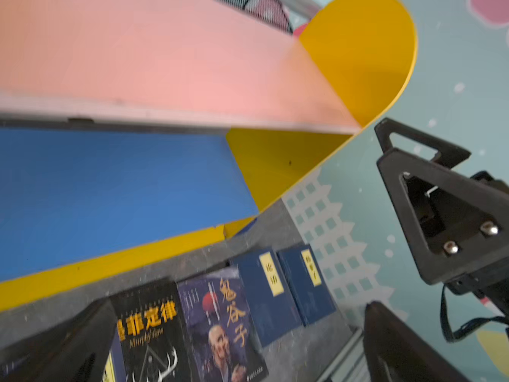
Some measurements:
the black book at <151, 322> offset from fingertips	14.8 centimeters to the left, 34.2 centimeters down and 23.1 centimeters forward
